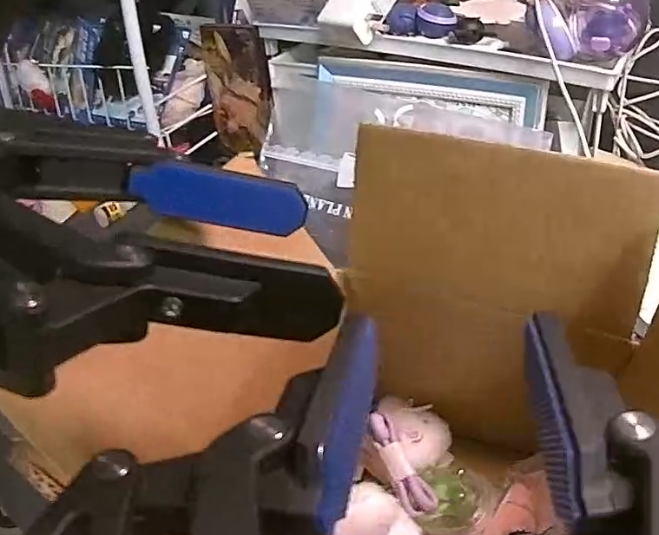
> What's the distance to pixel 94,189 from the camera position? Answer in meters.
0.161 m
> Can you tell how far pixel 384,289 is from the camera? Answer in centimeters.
24.2 cm
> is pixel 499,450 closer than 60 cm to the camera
Yep
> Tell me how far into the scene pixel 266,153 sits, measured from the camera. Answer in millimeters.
422 mm
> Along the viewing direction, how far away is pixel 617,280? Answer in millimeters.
184 mm
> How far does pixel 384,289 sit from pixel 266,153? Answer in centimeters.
21.9 cm
